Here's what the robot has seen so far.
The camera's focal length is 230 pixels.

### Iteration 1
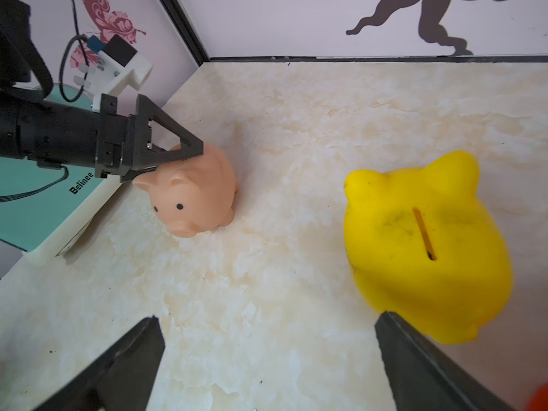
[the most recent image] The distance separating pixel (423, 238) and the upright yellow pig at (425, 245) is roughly 0.4cm.

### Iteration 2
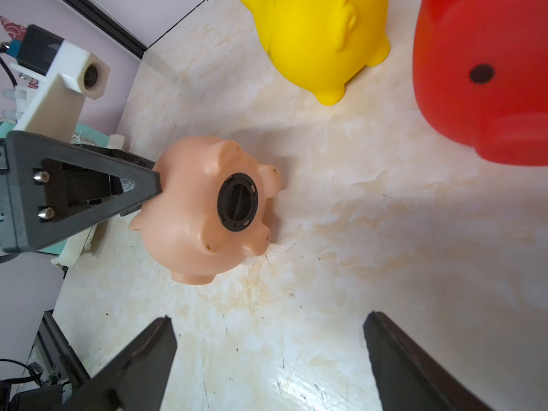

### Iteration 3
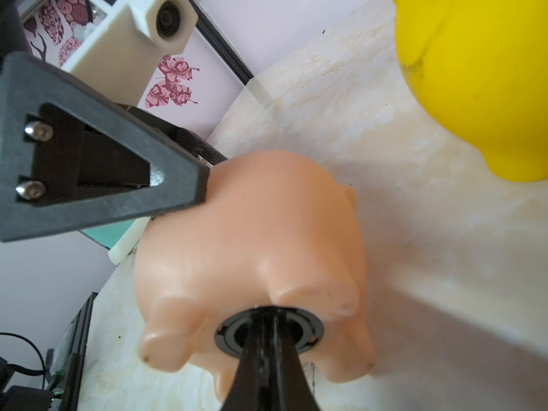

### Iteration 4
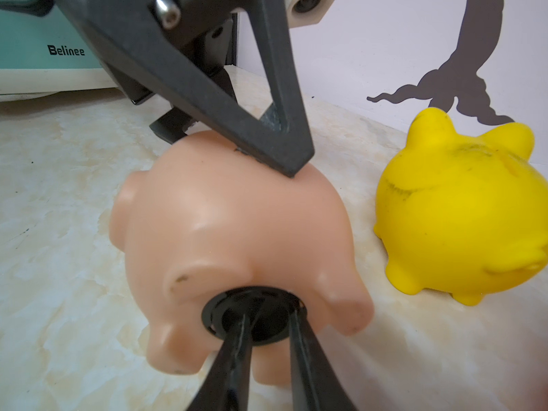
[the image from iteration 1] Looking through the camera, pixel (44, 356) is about 32.9cm away.
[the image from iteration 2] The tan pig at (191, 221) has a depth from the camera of 15.9cm.

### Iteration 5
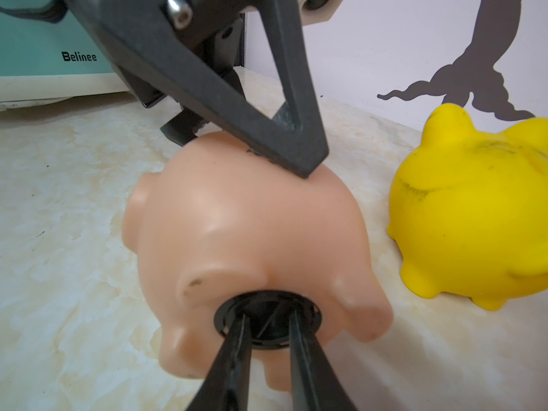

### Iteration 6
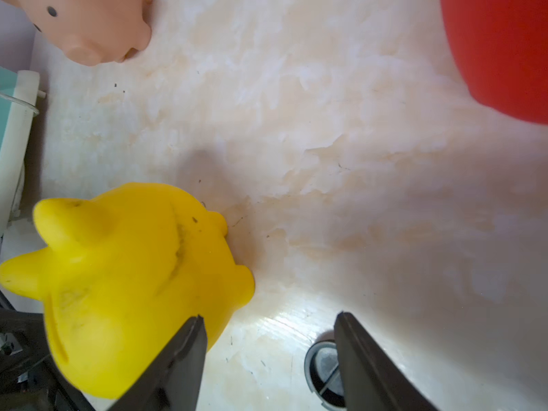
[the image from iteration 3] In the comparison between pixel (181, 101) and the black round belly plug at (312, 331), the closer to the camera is the black round belly plug at (312, 331).
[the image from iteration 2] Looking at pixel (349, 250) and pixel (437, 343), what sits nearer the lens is pixel (437, 343).
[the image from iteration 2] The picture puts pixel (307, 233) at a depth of 20.9cm.
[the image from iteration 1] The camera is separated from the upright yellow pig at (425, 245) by 13.9cm.
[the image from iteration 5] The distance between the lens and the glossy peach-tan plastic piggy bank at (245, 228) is 7.8cm.
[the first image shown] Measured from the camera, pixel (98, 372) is 6.6cm away.
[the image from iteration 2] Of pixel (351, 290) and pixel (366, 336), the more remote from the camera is pixel (351, 290).
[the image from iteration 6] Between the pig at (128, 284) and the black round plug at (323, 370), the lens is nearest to the pig.
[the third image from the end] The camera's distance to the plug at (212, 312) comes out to 8.5cm.
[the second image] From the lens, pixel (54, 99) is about 17.6cm away.
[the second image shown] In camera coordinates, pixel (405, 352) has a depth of 7.3cm.
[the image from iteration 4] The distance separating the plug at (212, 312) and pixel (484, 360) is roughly 18.9cm.
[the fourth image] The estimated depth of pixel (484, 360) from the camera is 16.0cm.
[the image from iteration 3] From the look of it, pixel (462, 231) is 11.9cm from the camera.
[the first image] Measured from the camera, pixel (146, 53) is 58.2cm away.
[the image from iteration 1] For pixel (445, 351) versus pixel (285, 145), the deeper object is pixel (285, 145).
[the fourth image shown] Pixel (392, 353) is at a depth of 15.5cm.
